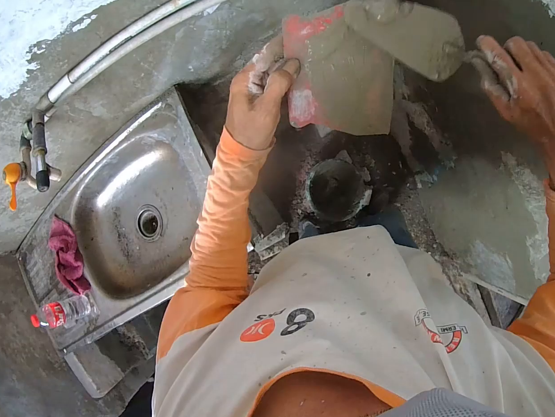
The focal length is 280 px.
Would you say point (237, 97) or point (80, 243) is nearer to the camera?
point (237, 97)

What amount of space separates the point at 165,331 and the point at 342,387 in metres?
0.232

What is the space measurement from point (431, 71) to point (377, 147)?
3.920 ft

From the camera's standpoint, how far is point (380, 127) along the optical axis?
0.328 m

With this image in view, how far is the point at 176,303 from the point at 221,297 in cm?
6.5

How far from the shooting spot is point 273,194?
4.720 ft

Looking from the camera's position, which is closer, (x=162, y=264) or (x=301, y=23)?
(x=301, y=23)

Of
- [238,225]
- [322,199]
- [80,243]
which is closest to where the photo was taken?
[238,225]

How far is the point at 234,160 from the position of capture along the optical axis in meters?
0.320

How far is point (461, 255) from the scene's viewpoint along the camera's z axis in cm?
108.6

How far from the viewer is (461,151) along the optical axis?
2.426 feet

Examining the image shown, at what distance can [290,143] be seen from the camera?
1383 mm

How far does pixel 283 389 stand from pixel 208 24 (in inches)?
24.27

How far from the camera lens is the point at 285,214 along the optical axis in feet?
4.850

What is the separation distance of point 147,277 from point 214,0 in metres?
0.736

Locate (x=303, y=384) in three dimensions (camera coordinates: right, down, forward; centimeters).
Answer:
(1.4, 14.4, 19.2)

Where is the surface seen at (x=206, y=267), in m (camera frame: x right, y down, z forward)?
(-0.103, 0.082, 0.377)

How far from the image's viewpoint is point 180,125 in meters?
0.622

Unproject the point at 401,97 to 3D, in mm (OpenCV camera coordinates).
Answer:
(497, -456, 981)

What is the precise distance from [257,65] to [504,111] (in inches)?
11.10

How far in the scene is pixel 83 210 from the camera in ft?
2.355

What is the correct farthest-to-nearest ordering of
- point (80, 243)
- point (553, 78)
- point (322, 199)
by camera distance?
point (322, 199)
point (80, 243)
point (553, 78)

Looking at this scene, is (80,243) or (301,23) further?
(80,243)
